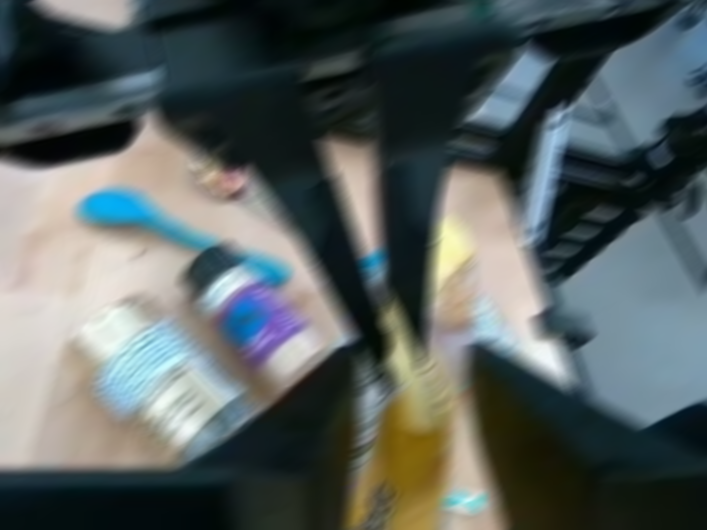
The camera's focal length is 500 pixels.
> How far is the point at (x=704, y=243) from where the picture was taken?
231.0 cm
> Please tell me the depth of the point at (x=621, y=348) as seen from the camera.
173.0 cm
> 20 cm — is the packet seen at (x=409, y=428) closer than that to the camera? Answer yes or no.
yes
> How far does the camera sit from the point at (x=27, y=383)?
31.4 cm
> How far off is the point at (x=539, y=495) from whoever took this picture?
7.1 cm
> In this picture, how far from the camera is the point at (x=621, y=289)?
192.1 cm
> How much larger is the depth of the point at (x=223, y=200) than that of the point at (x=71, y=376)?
12.6 cm
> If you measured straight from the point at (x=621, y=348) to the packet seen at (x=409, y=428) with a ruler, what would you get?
188.7 cm
